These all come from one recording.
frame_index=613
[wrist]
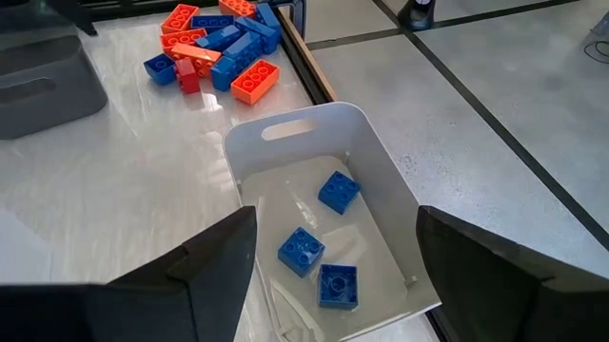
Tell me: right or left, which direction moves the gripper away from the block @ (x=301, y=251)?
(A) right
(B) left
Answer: A
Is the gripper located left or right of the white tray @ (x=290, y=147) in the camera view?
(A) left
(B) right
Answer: B
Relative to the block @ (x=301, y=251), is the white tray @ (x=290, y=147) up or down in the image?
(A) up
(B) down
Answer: A
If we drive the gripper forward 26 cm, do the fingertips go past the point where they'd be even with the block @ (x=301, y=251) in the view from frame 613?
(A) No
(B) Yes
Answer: B
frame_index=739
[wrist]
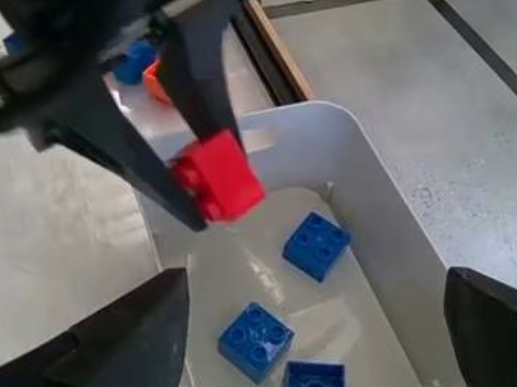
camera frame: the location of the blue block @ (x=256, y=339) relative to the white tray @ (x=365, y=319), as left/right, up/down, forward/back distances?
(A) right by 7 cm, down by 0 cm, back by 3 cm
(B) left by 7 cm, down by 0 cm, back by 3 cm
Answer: B
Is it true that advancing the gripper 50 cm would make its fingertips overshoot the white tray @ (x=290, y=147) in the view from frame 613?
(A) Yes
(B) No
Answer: A
